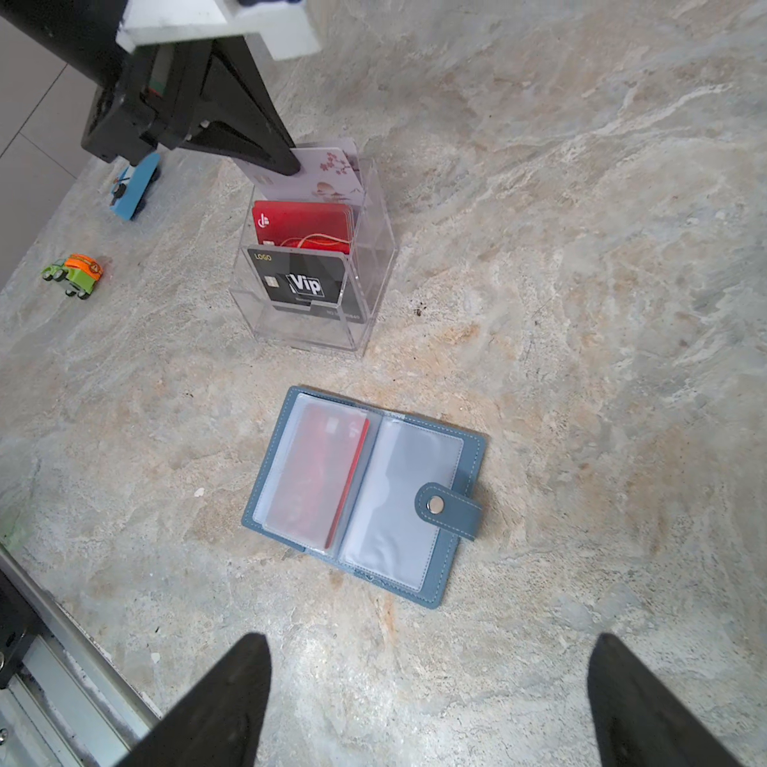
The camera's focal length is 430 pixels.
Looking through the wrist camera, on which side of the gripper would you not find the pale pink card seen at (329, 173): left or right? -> right
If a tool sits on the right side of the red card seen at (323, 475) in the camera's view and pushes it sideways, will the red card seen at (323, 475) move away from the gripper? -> yes
